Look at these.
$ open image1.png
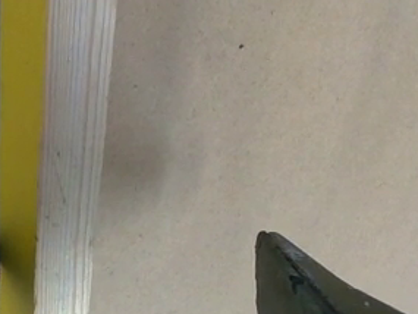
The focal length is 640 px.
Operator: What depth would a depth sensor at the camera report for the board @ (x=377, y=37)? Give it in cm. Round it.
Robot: 20cm
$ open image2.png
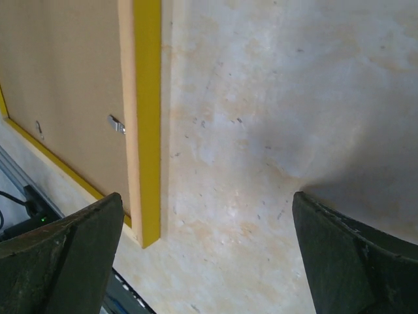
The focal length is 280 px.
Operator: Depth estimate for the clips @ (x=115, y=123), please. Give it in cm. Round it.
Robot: 24cm
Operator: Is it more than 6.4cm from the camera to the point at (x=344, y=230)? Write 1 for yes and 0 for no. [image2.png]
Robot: 1
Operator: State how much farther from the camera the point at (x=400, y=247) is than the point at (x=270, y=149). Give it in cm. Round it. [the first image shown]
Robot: 9cm
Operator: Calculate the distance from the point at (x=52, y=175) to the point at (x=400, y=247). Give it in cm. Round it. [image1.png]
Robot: 18cm
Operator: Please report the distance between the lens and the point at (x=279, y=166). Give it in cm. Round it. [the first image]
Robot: 20cm
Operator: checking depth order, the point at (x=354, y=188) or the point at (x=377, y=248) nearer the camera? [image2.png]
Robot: The point at (x=377, y=248)
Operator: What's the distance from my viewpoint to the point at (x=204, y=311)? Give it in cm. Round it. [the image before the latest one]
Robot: 21cm
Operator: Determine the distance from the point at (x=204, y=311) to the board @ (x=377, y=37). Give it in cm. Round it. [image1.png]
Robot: 10cm
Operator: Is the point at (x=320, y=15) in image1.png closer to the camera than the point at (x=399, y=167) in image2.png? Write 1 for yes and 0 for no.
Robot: 0
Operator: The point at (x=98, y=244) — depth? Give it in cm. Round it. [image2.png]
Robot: 11cm
